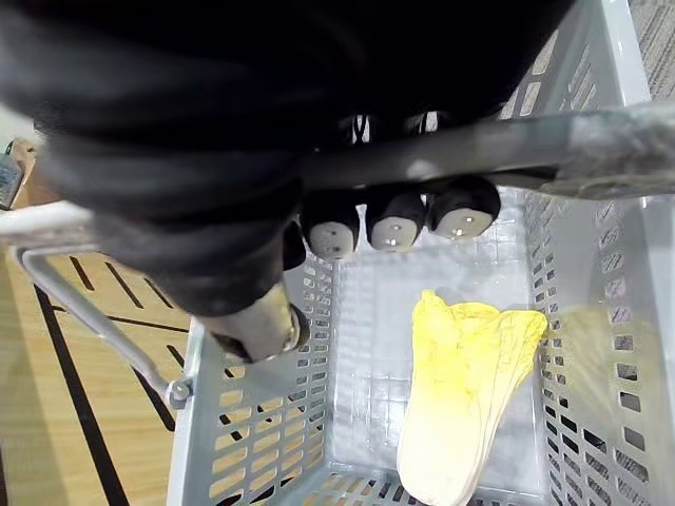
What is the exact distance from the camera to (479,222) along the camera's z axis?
0.278ft

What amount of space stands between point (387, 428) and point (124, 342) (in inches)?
10.08

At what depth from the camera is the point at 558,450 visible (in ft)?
0.797

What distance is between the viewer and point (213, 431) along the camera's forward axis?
0.212 meters

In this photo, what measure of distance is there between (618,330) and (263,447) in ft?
0.814

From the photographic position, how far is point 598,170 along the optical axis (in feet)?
0.213

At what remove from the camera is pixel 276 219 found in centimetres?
6.6

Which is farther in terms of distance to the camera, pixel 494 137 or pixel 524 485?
pixel 524 485

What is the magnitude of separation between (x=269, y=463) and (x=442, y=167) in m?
0.278

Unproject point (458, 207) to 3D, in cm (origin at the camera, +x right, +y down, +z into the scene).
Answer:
(3.3, -1.5, 8.1)

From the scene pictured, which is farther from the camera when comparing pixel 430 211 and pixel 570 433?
pixel 570 433

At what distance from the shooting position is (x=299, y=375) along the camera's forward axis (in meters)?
0.303

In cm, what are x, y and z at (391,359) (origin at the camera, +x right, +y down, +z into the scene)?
(6.6, 10.1, 33.7)

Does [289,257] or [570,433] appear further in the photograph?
[570,433]

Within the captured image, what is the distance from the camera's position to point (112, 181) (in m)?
0.051

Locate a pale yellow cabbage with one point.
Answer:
[459, 389]

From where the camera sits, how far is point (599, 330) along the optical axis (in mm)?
171

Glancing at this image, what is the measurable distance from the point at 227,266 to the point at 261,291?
0.044 ft
